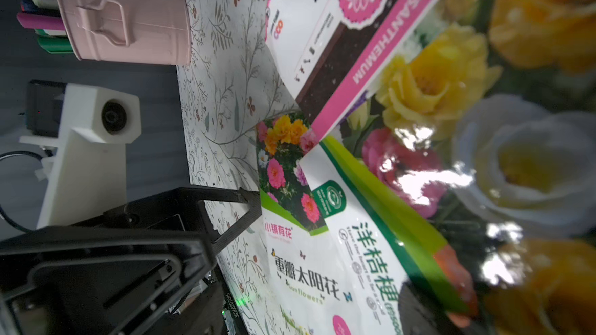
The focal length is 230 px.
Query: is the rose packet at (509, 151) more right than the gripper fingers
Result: Yes
